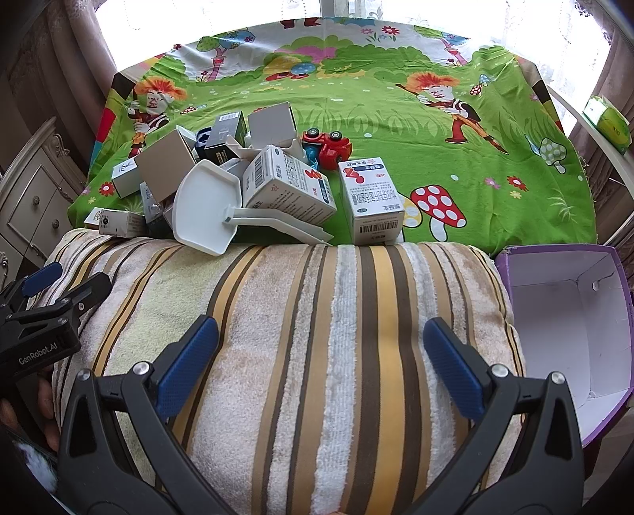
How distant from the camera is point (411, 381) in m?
0.081

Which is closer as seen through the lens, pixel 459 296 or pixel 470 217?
pixel 459 296

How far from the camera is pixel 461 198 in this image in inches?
9.12

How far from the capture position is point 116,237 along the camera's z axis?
0.169m

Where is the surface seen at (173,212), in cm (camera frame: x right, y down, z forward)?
(-9.3, -2.1, 13.3)

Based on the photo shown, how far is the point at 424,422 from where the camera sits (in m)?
0.069

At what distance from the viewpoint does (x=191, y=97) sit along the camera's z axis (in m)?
0.420

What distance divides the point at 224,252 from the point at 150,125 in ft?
1.453

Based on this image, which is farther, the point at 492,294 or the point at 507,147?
the point at 507,147

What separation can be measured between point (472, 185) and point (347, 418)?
274mm

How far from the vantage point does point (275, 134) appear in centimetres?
18.7

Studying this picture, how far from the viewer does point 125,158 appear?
0.299 m

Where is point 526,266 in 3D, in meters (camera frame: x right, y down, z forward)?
(0.241, 0.024, 0.211)

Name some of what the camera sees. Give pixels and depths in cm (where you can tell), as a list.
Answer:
- glossy red toy car (329, 146): 24.3 cm
- rounded white plastic tray (206, 210): 15.2 cm
- open purple box (567, 329)

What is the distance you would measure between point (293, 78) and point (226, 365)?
0.544 metres

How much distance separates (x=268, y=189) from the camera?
0.162 m

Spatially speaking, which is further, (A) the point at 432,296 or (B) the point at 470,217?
(B) the point at 470,217

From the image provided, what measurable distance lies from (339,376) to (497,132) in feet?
1.437
